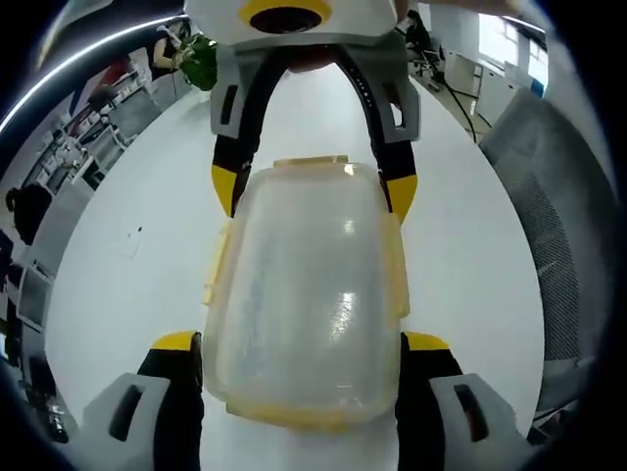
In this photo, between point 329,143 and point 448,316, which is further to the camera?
point 329,143

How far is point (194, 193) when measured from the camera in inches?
11.13

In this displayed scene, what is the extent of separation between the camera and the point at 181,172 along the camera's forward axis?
0.331 meters

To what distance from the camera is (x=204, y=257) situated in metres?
0.217

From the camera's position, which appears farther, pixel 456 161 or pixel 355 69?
pixel 456 161

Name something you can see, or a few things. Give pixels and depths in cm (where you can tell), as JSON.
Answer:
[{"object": "yellow side latches", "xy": [217, 260], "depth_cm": 14.2}, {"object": "round bench", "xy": [118, 293]}]

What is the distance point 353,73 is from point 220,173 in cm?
10.4

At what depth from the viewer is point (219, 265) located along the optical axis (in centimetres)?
14.3

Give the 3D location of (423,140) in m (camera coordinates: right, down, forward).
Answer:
(0.184, -0.156, 0.271)

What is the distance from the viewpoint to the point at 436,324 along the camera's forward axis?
14.2 centimetres

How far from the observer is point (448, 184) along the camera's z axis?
0.218 m

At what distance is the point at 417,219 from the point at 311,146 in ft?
0.613

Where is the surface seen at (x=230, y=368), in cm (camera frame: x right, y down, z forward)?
(-5.4, 8.9, 11.4)

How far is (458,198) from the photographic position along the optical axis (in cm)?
20.5

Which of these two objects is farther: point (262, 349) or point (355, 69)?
point (262, 349)

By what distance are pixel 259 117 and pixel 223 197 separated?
62 mm

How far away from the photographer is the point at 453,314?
143 millimetres

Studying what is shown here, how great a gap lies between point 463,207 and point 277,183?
0.709 feet
